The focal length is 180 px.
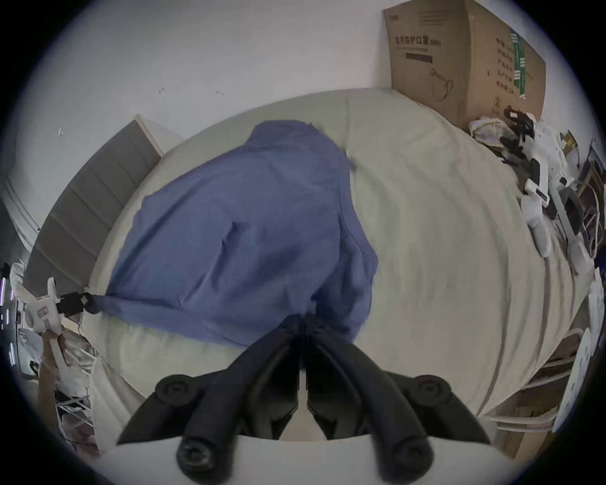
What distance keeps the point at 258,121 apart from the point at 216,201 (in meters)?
0.49

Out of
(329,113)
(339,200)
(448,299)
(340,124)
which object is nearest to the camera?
(448,299)

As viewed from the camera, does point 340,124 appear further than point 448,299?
Yes

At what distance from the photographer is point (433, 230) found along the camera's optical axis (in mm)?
194

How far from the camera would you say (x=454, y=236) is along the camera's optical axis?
182 mm

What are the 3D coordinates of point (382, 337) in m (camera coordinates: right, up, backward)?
(0.078, -0.093, -0.150)

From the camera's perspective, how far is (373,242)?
0.677ft

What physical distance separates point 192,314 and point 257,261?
0.388 feet

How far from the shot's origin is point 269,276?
0.21 metres

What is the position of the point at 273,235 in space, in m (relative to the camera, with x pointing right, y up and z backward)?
(-0.039, 0.010, -0.235)

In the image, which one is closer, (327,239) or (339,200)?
(327,239)

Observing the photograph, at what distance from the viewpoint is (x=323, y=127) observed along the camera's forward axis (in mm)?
410

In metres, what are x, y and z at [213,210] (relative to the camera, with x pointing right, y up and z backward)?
(-0.154, 0.055, -0.281)

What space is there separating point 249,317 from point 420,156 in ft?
1.29

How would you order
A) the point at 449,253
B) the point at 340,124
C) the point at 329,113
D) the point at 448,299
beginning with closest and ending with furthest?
the point at 448,299
the point at 449,253
the point at 340,124
the point at 329,113

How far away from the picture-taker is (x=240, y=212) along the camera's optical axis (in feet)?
0.88

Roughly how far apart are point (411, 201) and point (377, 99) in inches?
23.01

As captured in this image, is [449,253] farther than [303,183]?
No

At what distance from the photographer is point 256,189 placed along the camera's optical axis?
279mm

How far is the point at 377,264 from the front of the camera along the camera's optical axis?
19.1 cm

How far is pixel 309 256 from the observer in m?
0.21

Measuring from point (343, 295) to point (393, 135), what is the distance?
0.38 meters

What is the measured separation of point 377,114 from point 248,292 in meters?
0.57
